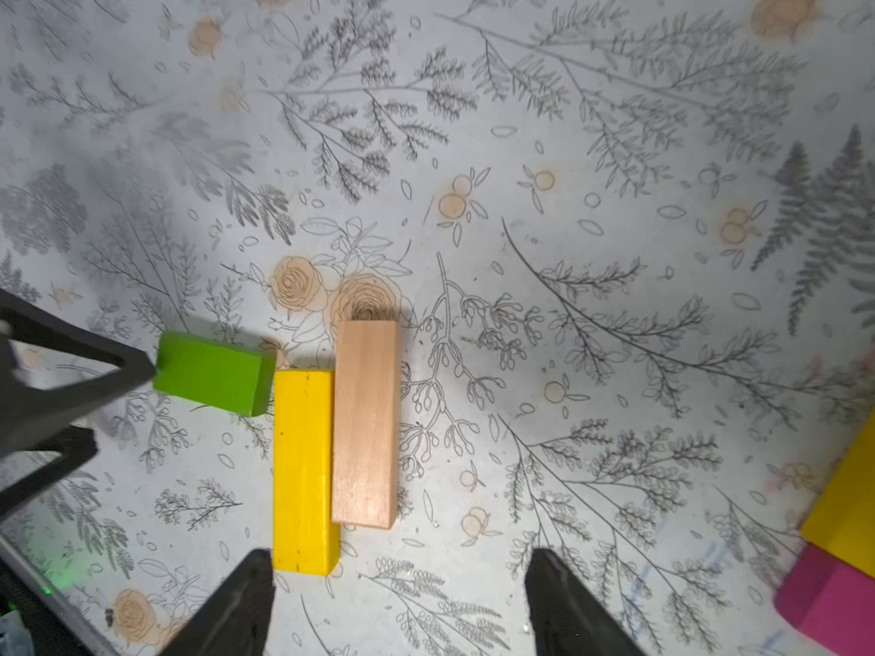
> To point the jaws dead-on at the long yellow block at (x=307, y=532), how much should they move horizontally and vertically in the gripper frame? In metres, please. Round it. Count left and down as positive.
0.05, 0.07
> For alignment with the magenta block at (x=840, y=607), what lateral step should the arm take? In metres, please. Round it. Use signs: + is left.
-0.16
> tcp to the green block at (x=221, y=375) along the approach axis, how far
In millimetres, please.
108
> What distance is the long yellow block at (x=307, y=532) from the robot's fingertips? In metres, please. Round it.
0.11
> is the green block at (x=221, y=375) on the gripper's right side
No
